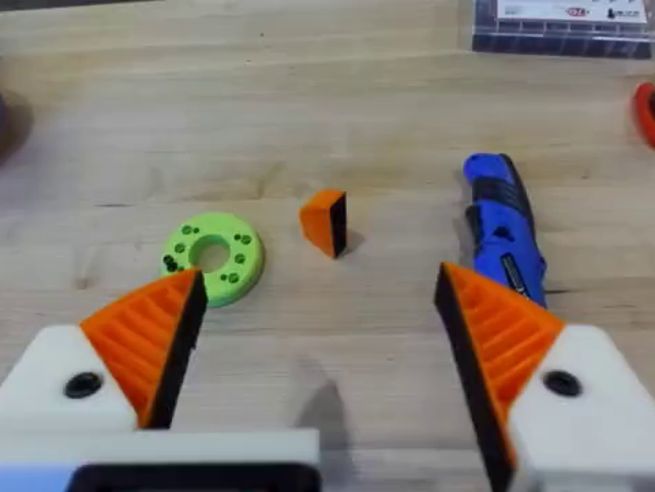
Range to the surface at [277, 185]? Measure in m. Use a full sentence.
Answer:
The distance between the lens and the surface at [277, 185] is 0.496 metres.
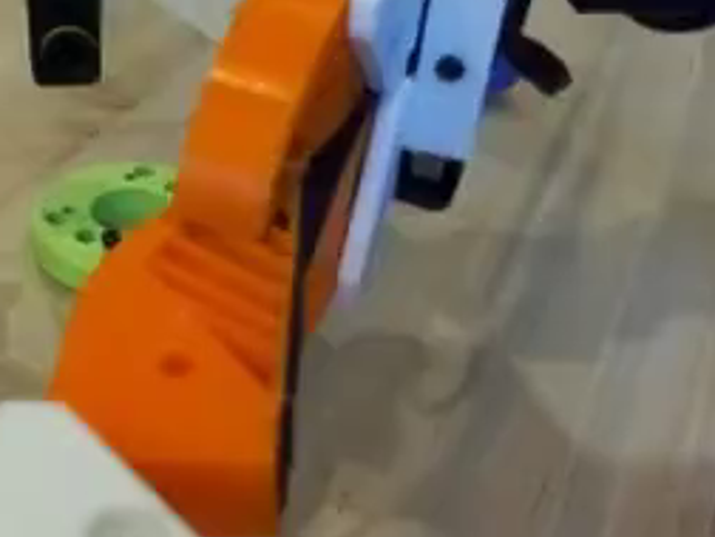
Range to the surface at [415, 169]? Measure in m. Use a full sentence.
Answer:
The distance between the lens and the surface at [415, 169] is 0.299 metres.
